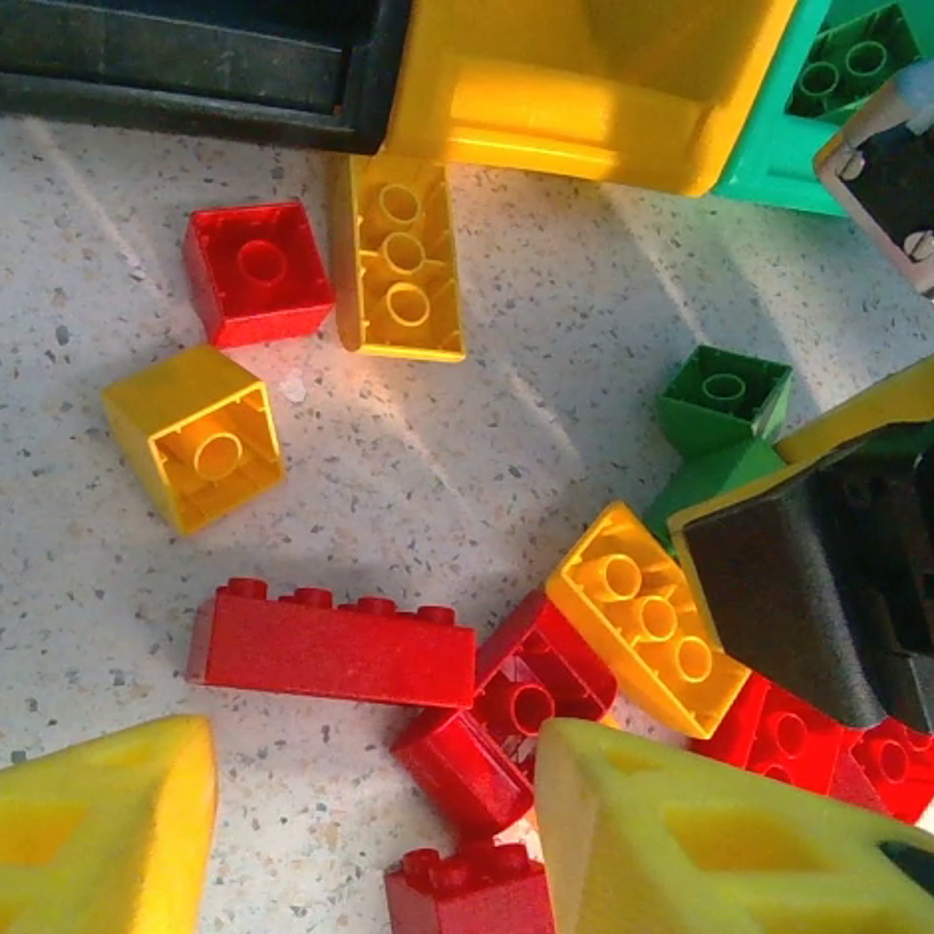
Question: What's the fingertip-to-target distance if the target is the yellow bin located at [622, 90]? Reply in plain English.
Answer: Roughly 223 millimeters.

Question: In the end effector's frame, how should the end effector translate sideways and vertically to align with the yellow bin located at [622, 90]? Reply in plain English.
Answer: Aligning the claw with the yellow bin located at [622, 90] in the gripper's frame takes 75 millimeters right and 71 millimeters up.

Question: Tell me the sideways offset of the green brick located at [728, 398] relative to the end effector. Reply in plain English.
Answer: 115 millimeters right or so.

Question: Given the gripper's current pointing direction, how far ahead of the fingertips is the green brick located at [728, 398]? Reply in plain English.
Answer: The green brick located at [728, 398] is 170 millimeters ahead.

